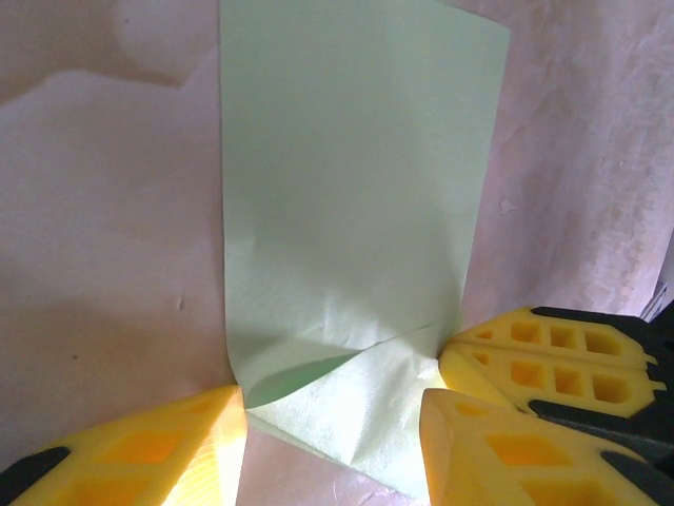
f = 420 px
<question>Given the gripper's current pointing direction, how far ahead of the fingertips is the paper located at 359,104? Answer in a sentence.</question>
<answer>The forward offset of the paper located at 359,104 from the gripper's fingertips along the gripper's pointing direction is 3.5 centimeters.</answer>
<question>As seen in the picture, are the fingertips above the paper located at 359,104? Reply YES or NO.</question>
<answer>NO.</answer>
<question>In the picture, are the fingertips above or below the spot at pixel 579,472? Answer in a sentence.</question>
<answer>The fingertips appear above the spot at pixel 579,472 in the picture.</answer>
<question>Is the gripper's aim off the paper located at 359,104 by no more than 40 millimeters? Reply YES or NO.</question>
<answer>NO</answer>
